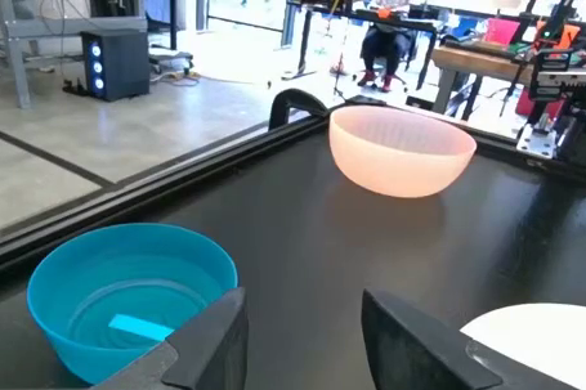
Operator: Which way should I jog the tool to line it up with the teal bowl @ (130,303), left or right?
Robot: left
